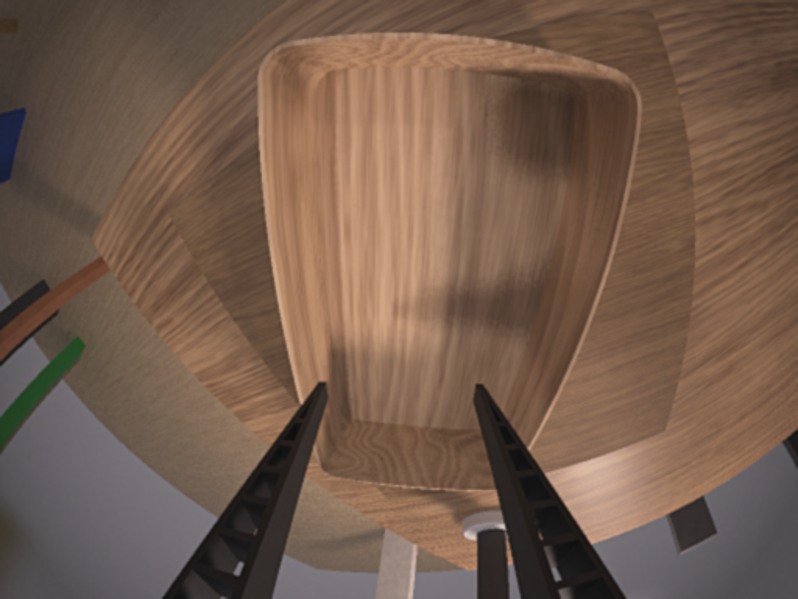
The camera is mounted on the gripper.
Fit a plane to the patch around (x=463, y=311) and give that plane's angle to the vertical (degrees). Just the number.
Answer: 90
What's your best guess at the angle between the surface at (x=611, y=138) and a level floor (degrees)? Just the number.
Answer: 90
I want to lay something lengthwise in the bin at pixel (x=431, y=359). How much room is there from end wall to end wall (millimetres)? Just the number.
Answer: 282
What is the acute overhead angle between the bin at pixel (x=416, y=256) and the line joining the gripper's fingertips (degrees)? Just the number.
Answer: 89
